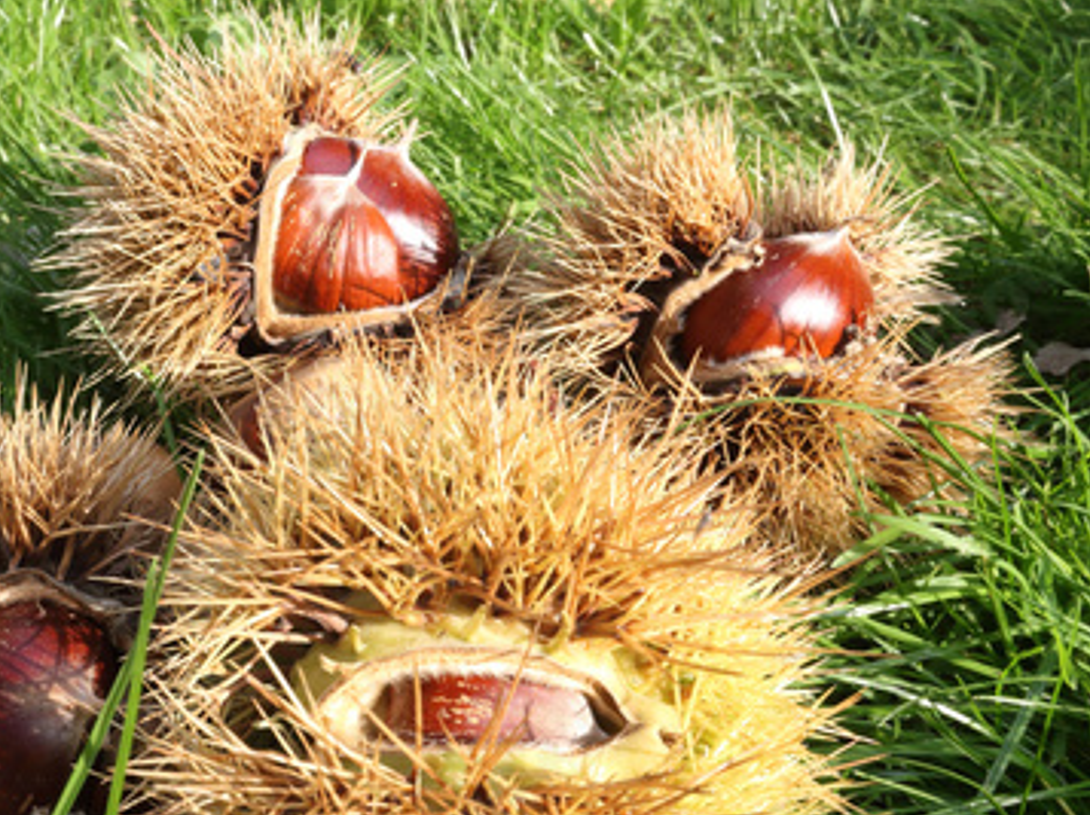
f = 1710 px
[request] What depth does the camera see the cracked open husk at [505, 621] at?
1. 17.7 cm 2. 10.1 cm
[reply] 1.
[request] please estimate depth for the spiky husk at [764, 422]
1. 41.1 cm 2. 22.7 cm
[reply] 2.
